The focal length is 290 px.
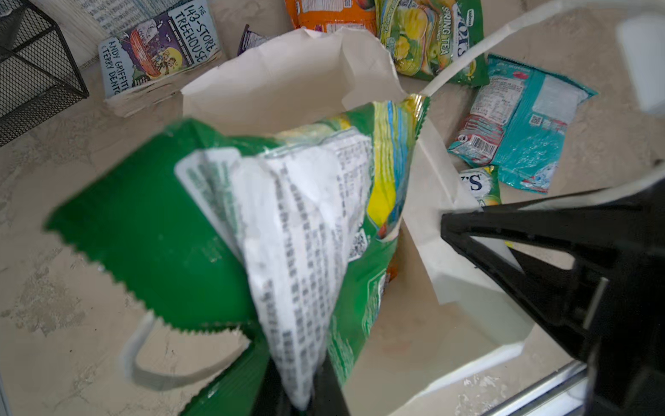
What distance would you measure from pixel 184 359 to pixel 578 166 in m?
0.611

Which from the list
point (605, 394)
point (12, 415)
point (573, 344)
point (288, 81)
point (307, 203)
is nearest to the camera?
point (307, 203)

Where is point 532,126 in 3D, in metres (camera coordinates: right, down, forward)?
(0.258, -0.101, 0.405)

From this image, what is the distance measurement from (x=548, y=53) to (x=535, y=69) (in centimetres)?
6.8

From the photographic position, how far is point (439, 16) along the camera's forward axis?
1.368 ft

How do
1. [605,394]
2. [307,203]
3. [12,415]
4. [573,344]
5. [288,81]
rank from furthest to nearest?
1. [12,415]
2. [288,81]
3. [573,344]
4. [605,394]
5. [307,203]

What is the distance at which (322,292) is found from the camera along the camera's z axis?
7.4 centimetres

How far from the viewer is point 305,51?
0.178 meters

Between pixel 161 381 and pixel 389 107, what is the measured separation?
0.475 m

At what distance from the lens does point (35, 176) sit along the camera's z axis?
1.376ft

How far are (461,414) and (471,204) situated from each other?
0.349 meters

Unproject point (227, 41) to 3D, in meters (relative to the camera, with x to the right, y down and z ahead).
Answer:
(-0.176, -0.259, 0.446)

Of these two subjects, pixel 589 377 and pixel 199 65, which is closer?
pixel 589 377

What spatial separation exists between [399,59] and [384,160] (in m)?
0.351

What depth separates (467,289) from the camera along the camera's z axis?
0.188 metres

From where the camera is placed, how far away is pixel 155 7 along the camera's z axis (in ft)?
1.463

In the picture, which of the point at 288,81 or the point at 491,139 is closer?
the point at 288,81

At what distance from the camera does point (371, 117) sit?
104 mm

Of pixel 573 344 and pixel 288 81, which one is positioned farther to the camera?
pixel 288 81

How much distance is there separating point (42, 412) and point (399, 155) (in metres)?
0.612

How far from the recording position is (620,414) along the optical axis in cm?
11.8

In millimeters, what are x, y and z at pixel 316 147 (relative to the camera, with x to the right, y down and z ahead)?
(-5, -16, 78)

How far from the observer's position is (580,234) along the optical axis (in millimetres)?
127
